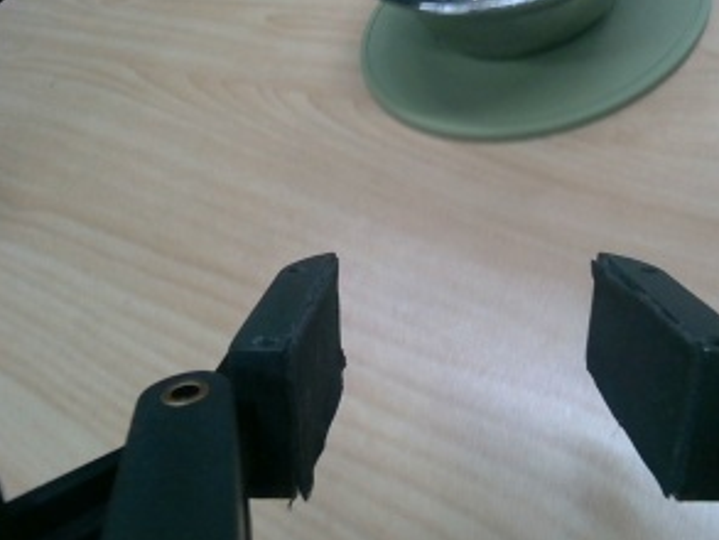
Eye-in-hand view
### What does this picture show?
A robot gripper's two dark jaws are held over a light wood-grain table, with a shiny metal container on a round green mat at the top edge.

### Between the bowl at x=489, y=1 and the spot at pixel x=20, y=447, what's closest to the camera? Tell me briefly.
The bowl at x=489, y=1, by the look of it.

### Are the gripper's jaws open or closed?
Open, with nothing between them

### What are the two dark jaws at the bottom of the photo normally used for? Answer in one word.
Gripping

### the depth at the round green mat at x=538, y=74? Tell me briefly.
The depth is 21.6 cm.

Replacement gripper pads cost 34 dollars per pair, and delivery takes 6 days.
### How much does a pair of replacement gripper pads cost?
A pair costs 34 dollars.

### Any idea how far the round green mat at x=538, y=74 is from the bowl at x=489, y=1? Tell me briefly.
Around 4.4 cm, point to point.

